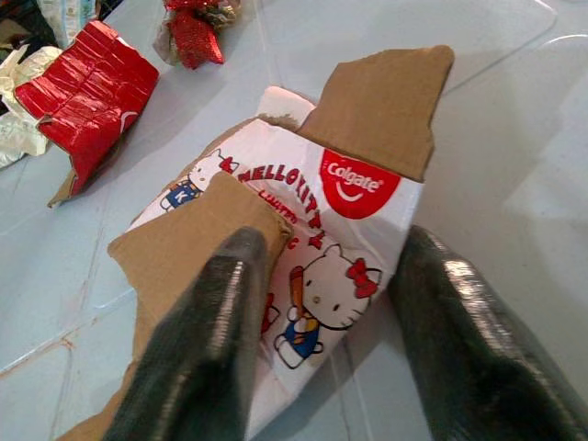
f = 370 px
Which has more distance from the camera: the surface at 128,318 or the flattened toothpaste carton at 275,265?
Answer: the surface at 128,318
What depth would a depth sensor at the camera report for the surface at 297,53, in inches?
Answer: 7.7 inches
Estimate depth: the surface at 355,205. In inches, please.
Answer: 4.0 inches
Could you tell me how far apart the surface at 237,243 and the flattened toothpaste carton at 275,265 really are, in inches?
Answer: 0.7 inches
